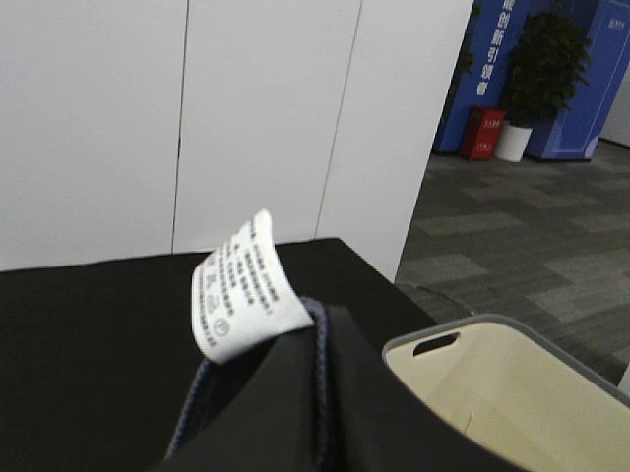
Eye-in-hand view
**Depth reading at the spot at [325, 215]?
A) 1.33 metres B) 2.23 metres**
A

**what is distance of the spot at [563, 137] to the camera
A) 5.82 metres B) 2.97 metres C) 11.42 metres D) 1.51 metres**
A

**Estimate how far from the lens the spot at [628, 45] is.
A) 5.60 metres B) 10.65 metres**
A

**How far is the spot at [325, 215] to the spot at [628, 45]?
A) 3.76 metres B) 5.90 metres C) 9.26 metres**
B

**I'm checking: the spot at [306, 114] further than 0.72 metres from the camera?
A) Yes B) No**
A

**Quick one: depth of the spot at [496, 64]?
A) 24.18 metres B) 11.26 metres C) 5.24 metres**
C

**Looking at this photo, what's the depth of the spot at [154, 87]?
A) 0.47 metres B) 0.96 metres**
B

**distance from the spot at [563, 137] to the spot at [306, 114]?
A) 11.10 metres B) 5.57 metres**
B

